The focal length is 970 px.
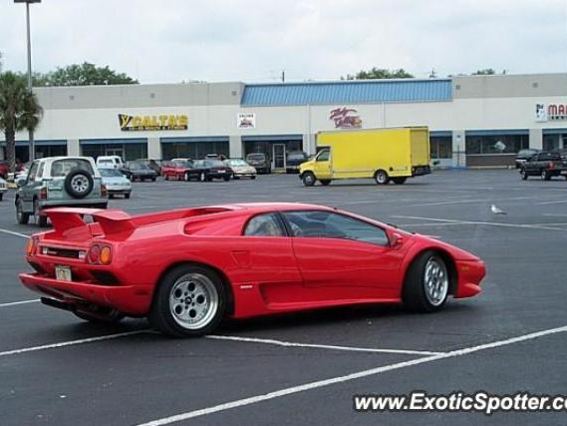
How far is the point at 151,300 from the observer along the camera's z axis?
899 cm

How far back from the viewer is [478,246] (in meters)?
17.7

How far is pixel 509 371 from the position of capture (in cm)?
759

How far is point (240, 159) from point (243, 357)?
63.9 m

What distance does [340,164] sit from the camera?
5352 cm

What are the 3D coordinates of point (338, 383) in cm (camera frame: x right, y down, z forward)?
(41, 127, 728)

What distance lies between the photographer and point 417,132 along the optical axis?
51982 millimetres

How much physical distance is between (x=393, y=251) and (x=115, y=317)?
2956 millimetres

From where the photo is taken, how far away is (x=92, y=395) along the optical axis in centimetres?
709

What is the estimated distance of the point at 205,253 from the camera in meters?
9.12

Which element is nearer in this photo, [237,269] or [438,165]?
[237,269]

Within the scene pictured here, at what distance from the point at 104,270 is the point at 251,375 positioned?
2.00 meters

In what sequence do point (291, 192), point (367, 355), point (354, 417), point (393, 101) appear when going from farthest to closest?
point (393, 101), point (291, 192), point (367, 355), point (354, 417)

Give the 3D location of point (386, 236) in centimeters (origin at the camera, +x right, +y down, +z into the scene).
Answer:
(108, 25, 1028)

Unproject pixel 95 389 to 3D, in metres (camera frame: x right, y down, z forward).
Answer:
(-1.40, 1.32, 7.27)

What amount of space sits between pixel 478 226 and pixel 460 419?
53.8 feet

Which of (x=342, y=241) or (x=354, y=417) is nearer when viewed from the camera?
(x=354, y=417)

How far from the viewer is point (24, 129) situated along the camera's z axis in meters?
62.5

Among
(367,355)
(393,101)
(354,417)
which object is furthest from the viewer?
(393,101)

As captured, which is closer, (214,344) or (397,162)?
(214,344)

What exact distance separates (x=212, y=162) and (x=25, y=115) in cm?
1251

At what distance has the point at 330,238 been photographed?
9.95m

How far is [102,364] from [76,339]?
1279mm
